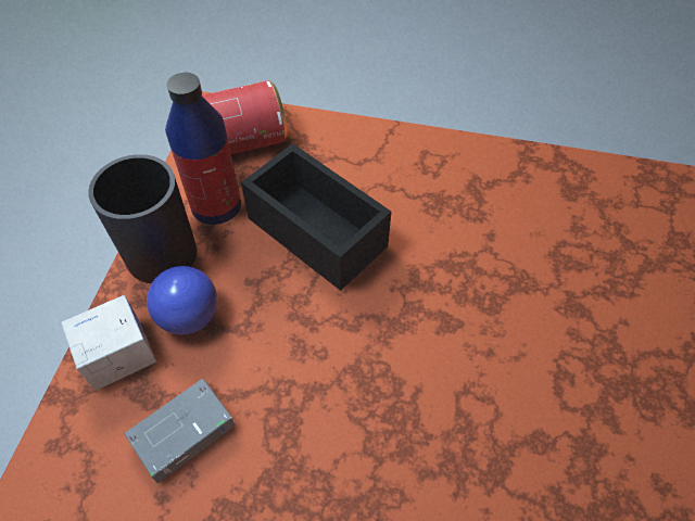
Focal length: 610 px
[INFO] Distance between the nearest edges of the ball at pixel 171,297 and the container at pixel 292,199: 93 mm
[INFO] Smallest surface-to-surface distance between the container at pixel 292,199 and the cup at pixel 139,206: 64 mm
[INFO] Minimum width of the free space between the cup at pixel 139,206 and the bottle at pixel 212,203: 18 mm
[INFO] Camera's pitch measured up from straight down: 34 deg
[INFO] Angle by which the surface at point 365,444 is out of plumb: 90 deg
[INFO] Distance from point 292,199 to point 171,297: 200 mm
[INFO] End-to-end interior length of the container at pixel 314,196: 126 mm
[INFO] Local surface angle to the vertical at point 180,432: 90 deg
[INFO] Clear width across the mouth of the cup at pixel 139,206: 71 mm
